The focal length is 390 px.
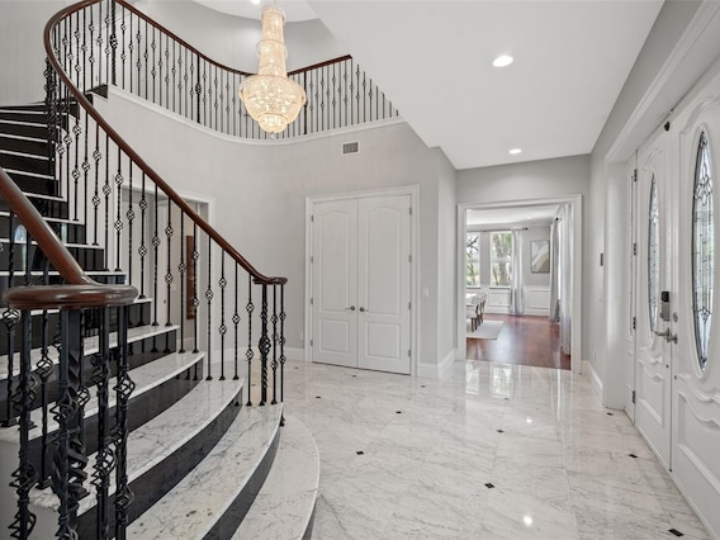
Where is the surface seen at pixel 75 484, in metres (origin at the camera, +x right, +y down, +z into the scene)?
(-0.76, 0.58, 1.01)

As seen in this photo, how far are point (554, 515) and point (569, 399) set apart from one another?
2.27 metres

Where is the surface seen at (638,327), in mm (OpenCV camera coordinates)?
(2390, 498, 3473)

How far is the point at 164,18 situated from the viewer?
617cm

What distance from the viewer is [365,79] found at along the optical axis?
5.94 m

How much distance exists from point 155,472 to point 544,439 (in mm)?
2938

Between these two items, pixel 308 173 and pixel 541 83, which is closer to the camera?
pixel 541 83

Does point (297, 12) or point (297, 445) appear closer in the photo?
point (297, 445)

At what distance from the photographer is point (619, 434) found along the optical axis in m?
3.38

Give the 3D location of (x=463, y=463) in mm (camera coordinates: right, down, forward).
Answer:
(741, 1399, 2852)

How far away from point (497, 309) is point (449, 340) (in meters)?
8.11

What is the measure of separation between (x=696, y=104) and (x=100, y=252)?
4088 mm

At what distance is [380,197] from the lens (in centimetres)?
523

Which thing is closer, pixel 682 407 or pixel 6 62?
pixel 682 407

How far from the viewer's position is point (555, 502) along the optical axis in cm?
239

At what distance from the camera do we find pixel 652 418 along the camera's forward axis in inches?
122

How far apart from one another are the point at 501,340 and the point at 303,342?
13.6 ft

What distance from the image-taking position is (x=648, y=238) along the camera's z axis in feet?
10.9

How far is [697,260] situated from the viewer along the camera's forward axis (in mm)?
2351

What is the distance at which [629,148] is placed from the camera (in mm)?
3584

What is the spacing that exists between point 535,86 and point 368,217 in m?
2.55

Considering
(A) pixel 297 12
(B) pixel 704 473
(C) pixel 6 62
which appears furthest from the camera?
(A) pixel 297 12

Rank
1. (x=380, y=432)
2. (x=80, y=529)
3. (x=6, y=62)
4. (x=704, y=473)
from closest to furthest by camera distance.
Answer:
(x=80, y=529), (x=704, y=473), (x=380, y=432), (x=6, y=62)
